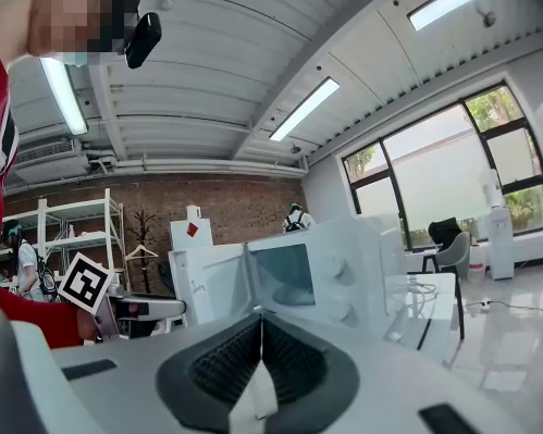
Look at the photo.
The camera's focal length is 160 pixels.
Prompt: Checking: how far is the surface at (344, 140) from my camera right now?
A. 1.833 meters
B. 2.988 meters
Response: B.

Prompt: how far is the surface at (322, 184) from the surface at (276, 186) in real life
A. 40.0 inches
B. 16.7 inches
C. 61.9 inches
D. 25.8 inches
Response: A.

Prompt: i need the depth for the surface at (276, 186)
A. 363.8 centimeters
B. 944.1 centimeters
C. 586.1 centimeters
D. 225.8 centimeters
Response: A.

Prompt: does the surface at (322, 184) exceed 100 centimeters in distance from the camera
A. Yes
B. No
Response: A.

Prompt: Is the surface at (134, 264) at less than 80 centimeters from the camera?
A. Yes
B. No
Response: B.

